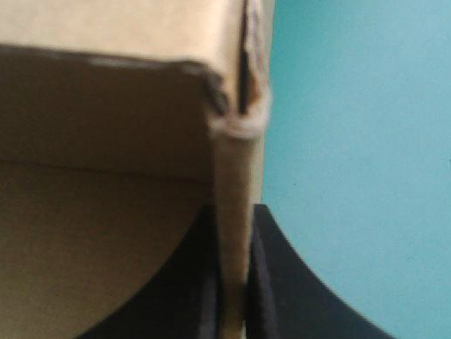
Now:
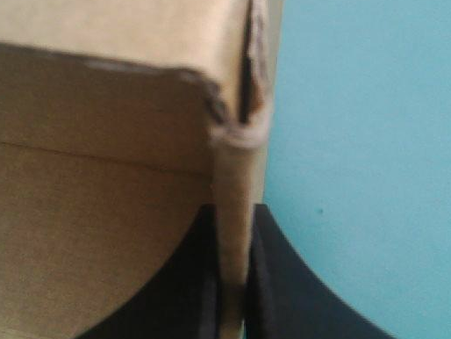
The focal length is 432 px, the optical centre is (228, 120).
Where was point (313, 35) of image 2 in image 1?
[371, 229]
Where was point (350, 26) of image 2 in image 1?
[417, 225]
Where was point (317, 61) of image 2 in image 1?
[376, 263]
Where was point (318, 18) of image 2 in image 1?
[378, 209]
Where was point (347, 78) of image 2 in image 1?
[414, 292]
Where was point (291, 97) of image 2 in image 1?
hidden
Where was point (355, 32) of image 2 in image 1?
[424, 233]
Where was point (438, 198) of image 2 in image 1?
out of view
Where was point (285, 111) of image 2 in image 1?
hidden
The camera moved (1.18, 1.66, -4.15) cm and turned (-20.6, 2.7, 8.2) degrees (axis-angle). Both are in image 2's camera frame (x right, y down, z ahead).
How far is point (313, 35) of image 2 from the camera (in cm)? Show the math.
Match in image 1: (371, 229)
Lens distortion: small
With the camera's turn undone = (371, 229) rotated by (20.6, -2.7, -8.2) degrees = (349, 52)
Shift in x = 349 − 313 = 36 px
Pixels from centre = 349 − 228 = 121 px
Depth = (focal length × move right − pixels from centre × move ahead) / shift = (432 × 1.18 − 121 × (-4.15)) / 36 = (509.76 − (-502.15)) / 36 = 1011.91 / 36 = 28.1 cm
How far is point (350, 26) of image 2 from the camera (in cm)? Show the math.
Match in image 1: (417, 225)
Lens distortion: small
With the camera's turn undone = (417, 225) rotated by (20.6, -2.7, -8.2) degrees = (393, 42)
Shift in x = 393 − 350 = 43 px
Pixels from centre = 393 − 228 = 165 px
Depth = (focal length × move right − pixels from centre × move ahead) / shift = (432 × 1.18 − 165 × (-4.15)) / 43 = (509.76 − (-684.75)) / 43 = 1194.51 / 43 = 27.8 cm
